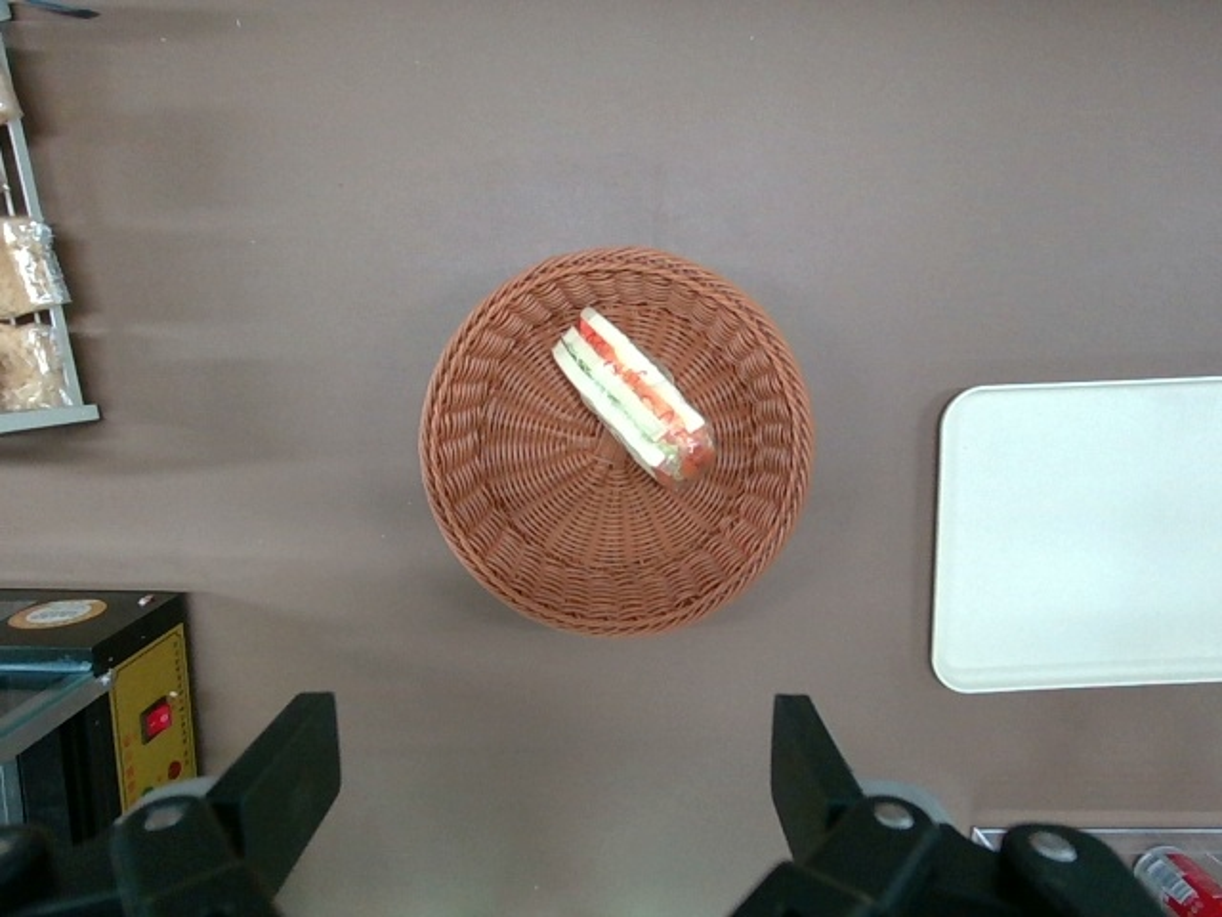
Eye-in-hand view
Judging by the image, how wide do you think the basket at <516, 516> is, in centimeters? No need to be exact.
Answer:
29 centimeters
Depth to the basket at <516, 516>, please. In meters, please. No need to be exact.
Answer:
0.60 meters
